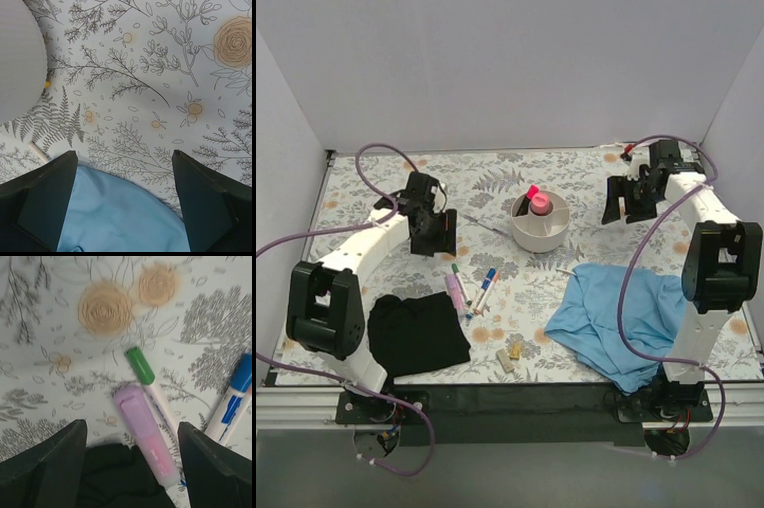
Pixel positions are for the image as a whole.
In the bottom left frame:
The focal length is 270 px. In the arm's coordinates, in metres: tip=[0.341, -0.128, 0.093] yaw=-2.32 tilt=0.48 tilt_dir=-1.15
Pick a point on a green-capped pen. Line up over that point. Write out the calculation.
Green-capped pen: at (142, 366)
Spot straight below the gripper: (114, 377)
Offset right in the picture ≈ 0.022 m
Offset up in the picture ≈ 0.011 m
Picture right, in the arm's axes = (cos(yaw), sin(yaw)) = (cos(-2.32), sin(-2.32)) = (-0.681, -0.732)
Picture up, in the arm's axes = (-sin(yaw), cos(yaw)) = (0.732, -0.681)
Move = offset right · picture right + offset up · picture up = 0.022 · (-0.681, -0.732) + 0.011 · (0.732, -0.681) = (-0.007, -0.024) m
Goal = tip + move = (0.341, -0.128) + (-0.007, -0.024) = (0.334, -0.152) m
Length of the move = √((-0.007)² + (-0.024)²) = 0.025 m
Already lined up (within 0.02 m)? 0.025 ≥ 0.02, so no
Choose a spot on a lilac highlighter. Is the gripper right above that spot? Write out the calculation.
Lilac highlighter: at (146, 441)
Spot straight below the gripper: (114, 377)
Offset right in the picture ≈ 0.026 m
Offset up in the picture ≈ -0.057 m
Picture right, in the arm's axes = (cos(yaw), sin(yaw)) = (cos(-2.32), sin(-2.32)) = (-0.681, -0.732)
Picture up, in the arm's axes = (-sin(yaw), cos(yaw)) = (0.732, -0.681)
Move = offset right · picture right + offset up · picture up = 0.026 · (-0.681, -0.732) + (-0.057) · (0.732, -0.681) = (-0.059, 0.020) m
Goal = tip + move = (0.341, -0.128) + (-0.059, 0.020) = (0.282, -0.108) m
Length of the move = √((-0.059)² + 0.020²) = 0.062 m
Lined up (within 0.02 m)? 0.062 ≥ 0.02, so no
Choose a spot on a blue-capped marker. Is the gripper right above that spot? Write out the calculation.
Blue-capped marker: at (240, 388)
Spot straight below the gripper: (114, 377)
Offset right in the picture ≈ 0.106 m
Offset up in the picture ≈ -0.012 m
Picture right, in the arm's axes = (cos(yaw), sin(yaw)) = (cos(-2.32), sin(-2.32)) = (-0.681, -0.732)
Picture up, in the arm's axes = (-sin(yaw), cos(yaw)) = (0.732, -0.681)
Move = offset right · picture right + offset up · picture up = 0.106 · (-0.681, -0.732) + (-0.012) · (0.732, -0.681) = (-0.081, -0.069) m
Goal = tip + move = (0.341, -0.128) + (-0.081, -0.069) = (0.260, -0.197) m
Length of the move = √((-0.081)² + (-0.069)²) = 0.106 m
Lined up (within 0.02 m)? 0.106 ≥ 0.02, so no
